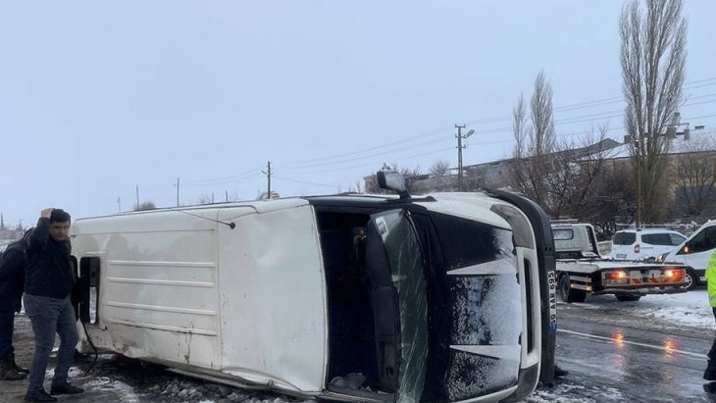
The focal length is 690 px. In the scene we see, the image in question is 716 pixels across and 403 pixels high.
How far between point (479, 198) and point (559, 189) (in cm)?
3126

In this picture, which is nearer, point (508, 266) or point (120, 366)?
point (508, 266)

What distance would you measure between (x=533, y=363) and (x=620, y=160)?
35.9 m

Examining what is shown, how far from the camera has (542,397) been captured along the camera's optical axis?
5.93m

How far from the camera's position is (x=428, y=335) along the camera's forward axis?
15.8ft

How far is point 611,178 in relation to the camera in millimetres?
36437

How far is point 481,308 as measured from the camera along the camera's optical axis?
16.1 ft

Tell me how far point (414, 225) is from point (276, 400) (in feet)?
6.81

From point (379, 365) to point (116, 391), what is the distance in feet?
9.85

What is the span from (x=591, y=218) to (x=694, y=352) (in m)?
28.2

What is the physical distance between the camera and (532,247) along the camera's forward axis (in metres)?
5.29

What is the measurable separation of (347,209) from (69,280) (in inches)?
116

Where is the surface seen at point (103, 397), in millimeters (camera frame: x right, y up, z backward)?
(-2375, -1839, -6527)

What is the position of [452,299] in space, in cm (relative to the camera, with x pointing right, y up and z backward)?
(69, -72, -496)

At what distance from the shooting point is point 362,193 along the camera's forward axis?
6.19 meters

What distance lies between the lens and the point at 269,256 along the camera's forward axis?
5484mm

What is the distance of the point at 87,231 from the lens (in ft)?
25.9

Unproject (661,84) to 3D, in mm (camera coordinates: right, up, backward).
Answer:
(14141, 5439, -31311)

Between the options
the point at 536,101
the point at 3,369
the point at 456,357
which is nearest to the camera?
the point at 456,357

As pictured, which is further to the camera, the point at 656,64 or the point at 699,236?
the point at 656,64

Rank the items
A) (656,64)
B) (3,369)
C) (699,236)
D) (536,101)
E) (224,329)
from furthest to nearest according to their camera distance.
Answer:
(536,101) → (656,64) → (699,236) → (3,369) → (224,329)

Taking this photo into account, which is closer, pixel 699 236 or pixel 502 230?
pixel 502 230

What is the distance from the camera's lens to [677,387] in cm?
659
